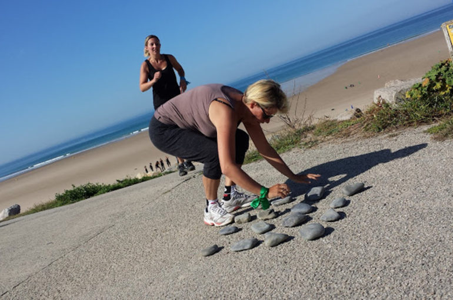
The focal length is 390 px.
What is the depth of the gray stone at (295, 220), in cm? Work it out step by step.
Endpoints: (281, 223), (307, 217)
Physical size: about 21.9 cm
Size in the image = sqrt((307 - 281)^2 + (223 - 217)^2) = 27 px
Depth = focal length * physical size / size in the image = 390 * 21.9 / 27 = 316.3 cm
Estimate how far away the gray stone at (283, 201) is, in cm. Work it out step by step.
Endpoints: (271, 204), (292, 198)
Physical size: about 21.5 cm
Size in the image = sqrt((292 - 271)^2 + (204 - 198)^2) = 22 px
Depth = focal length * physical size / size in the image = 390 * 21.5 / 22 = 381.1 cm
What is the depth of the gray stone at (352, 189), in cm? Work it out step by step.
Endpoints: (343, 192), (364, 184)
Physical size: about 20.1 cm
Size in the image = sqrt((364 - 343)^2 + (192 - 184)^2) = 22 px
Depth = focal length * physical size / size in the image = 390 * 20.1 / 22 = 356.3 cm
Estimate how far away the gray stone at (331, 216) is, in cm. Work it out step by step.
Endpoints: (320, 217), (340, 216)
Physical size: about 15.9 cm
Size in the image = sqrt((340 - 320)^2 + (217 - 216)^2) = 20 px
Depth = focal length * physical size / size in the image = 390 * 15.9 / 20 = 310.1 cm
